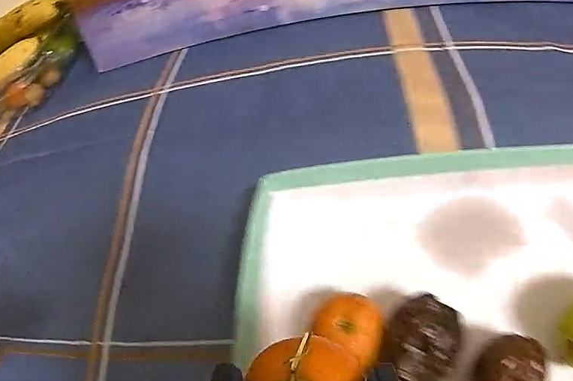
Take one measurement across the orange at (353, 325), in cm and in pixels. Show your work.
Physical size ≈ 3.1 cm
Endpoints: (324, 303), (380, 345)
Apparent size = √((380 - 324)² + (345 - 303)²) = 70 px
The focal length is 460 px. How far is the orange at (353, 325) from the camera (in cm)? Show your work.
Distance from the camera = focal length × physical size / apparent size = 460 × 3.1 / 70 = 20.4 cm
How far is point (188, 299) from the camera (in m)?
0.26
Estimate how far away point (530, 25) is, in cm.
32.1
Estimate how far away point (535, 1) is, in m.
0.34
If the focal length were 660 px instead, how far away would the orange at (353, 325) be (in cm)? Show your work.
Distance from the camera = focal length × physical size / apparent size = 660 × 3.1 / 70 = 29.2 cm
